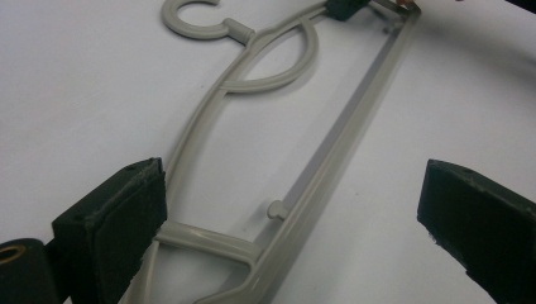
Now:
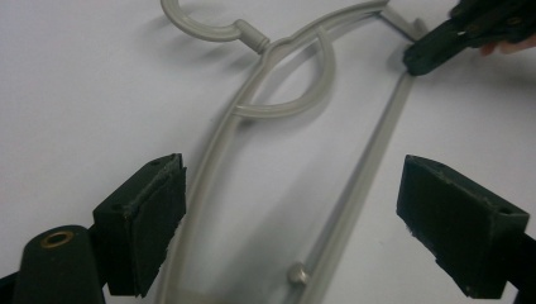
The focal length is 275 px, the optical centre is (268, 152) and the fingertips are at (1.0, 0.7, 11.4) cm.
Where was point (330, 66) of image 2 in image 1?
[313, 46]
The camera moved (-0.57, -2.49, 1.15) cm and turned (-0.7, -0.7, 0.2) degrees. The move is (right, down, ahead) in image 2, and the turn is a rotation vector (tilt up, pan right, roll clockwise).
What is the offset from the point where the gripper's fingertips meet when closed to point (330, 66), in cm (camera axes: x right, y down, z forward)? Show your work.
Same point in image 1: (313, 46)
Lens distortion: small
Without the rotation = (313, 46) rotated by (0.7, 0.7, -0.2) degrees = (316, 42)
Shift in y = 42 − 66 = -24 px
Pixels from centre = 42 − 152 = -110 px
Depth = (focal length × move down − pixels from centre × move ahead) / shift = (275 × (-2.49) − (-110) × 1.15) / (-24) = (-684.75 − (-126.5)) / (-24) = -558.25 / (-24) = 23.3 cm
Right of the camera = (x − centre x) × depth / focal length = (330 − 268) × 23.3 / 275 = 5.3 cm
Down from the camera = (y − centre y) × depth / focal length = (66 − 152) × 23.3 / 275 = -7.3 cm
From the fingertips = (right, down, depth) − fingertips = (5.3, -7.3, 23.3) − (1.0, 0.7, 11.4) = (4.3, -8.0, 11.9) cm
Between the fingers? no
